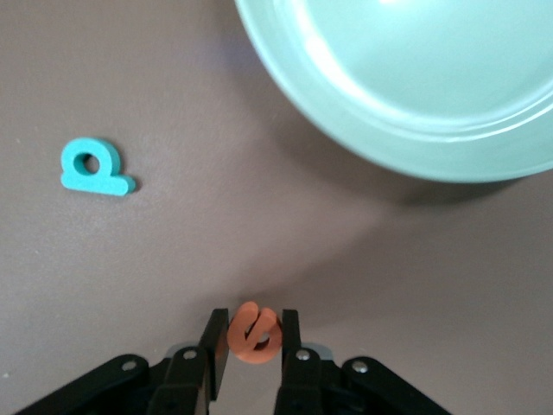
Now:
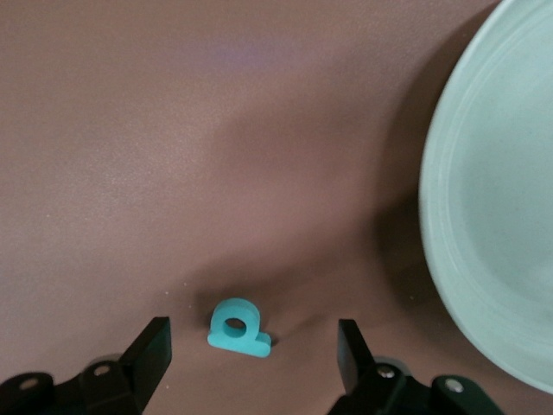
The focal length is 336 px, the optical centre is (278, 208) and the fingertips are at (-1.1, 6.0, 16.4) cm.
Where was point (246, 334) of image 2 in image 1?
[100, 170]
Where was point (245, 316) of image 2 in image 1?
[98, 150]
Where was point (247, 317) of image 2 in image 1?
[100, 151]
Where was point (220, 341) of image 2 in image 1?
[74, 182]
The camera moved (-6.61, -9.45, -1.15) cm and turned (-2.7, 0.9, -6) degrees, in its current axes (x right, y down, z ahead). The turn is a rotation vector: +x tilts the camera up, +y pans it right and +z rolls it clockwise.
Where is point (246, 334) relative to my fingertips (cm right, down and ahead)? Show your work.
Same point in image 1: (100, 170)
Lens distortion: small
Without the rotation = (100, 170) rotated by (2.7, -0.9, 6) degrees = (98, 134)
Parallax in y = 134 − 334 = -200 px
Pixels from centre = 134 − 208 = -74 px
Depth = (focal length × move down − pixels from centre × move ahead) ÷ parallax = (336 × (-9.45) − (-74) × (-1.15)) ÷ (-200) = (-3175.2 − 85.1) ÷ (-200) = -3260.3 ÷ (-200) = 16.3 cm
Right of the camera = (x − centre x) × depth ÷ focal length = (246 − 278) × 16.3 ÷ 336 = -1.6 cm
Down from the camera = (y − centre y) × depth ÷ focal length = (334 − 208) × 16.3 ÷ 336 = 6.1 cm
Offset = (right, down, depth) − fingertips = (-1.6, 6.1, 16.3) − (-1.1, 6.0, 16.4) = (-0.5, 0.1, -0.1) cm
Between the fingers? yes
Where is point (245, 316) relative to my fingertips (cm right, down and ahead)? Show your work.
Same point in image 1: (98, 150)
Lens distortion: small
Without the rotation = (98, 150) rotated by (2.7, -0.9, 6) degrees = (97, 114)
Parallax in y = 114 − 316 = -202 px
Pixels from centre = 114 − 208 = -94 px
Depth = (focal length × move down − pixels from centre × move ahead) ÷ parallax = (336 × (-9.45) − (-94) × (-1.15)) ÷ (-202) = (-3175.2 − 108.1) ÷ (-202) = -3283.3 ÷ (-202) = 16.3 cm
Right of the camera = (x − centre x) × depth ÷ focal length = (245 − 278) × 16.3 ÷ 336 = -1.6 cm
Down from the camera = (y − centre y) × depth ÷ focal length = (316 − 208) × 16.3 ÷ 336 = 5.2 cm
Offset = (right, down, depth) − fingertips = (-1.6, 5.2, 16.3) − (-1.1, 6.0, 16.4) = (-0.5, -0.8, -0.1) cm
Between the fingers? yes
